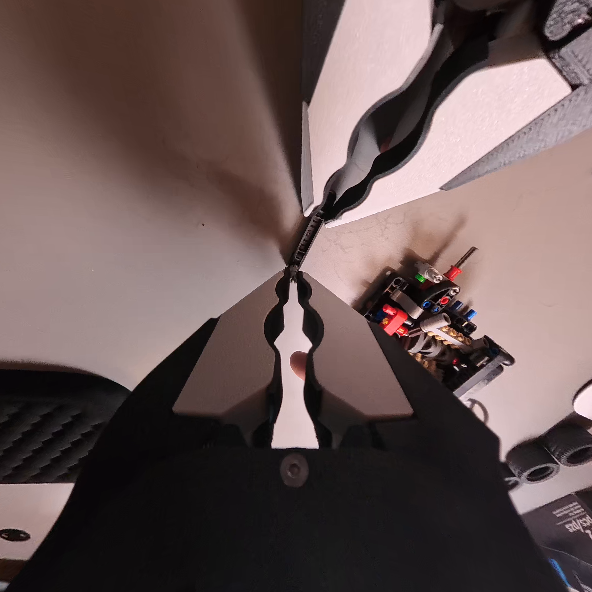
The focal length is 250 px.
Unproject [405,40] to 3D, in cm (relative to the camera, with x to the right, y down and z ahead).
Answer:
(3.0, -6.9, 6.7)

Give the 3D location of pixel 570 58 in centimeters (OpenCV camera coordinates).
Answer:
(6.8, -5.9, 6.2)

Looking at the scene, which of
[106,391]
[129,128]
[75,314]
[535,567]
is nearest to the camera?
[535,567]

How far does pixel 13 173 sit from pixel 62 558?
0.597 ft

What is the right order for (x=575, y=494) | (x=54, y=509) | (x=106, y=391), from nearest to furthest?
(x=106, y=391), (x=54, y=509), (x=575, y=494)

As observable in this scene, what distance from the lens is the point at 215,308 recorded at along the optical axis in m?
0.179

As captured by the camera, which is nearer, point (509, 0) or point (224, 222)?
point (509, 0)

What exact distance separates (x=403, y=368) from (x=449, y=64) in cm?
9.5

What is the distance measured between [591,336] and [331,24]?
0.304 meters

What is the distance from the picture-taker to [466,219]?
0.160m

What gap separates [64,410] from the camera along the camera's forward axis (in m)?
0.191

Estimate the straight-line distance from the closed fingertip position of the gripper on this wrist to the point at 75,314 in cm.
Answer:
15.9

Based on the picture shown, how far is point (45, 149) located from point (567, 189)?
30.0 centimetres

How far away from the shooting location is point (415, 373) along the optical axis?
0.075 metres

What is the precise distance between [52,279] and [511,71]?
0.791 ft

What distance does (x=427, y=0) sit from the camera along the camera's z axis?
0.060 m

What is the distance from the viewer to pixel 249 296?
10.9cm

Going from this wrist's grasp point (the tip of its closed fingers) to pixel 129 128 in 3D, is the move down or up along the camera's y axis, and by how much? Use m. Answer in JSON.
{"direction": "up", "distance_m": 0.071}

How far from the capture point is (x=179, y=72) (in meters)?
0.118

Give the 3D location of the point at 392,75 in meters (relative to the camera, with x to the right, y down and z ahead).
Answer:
(0.029, -0.066, 0.075)

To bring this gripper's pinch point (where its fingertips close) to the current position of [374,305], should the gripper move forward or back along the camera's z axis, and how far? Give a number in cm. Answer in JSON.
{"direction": "forward", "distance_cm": 2.4}

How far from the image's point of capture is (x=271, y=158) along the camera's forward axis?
138 millimetres

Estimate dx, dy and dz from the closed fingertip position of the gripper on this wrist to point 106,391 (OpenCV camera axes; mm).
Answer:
(-151, 91, 45)

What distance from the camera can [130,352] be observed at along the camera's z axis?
7.56 inches

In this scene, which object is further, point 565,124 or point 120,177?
point 120,177

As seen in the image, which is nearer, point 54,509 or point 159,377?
point 159,377

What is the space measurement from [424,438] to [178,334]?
0.175m
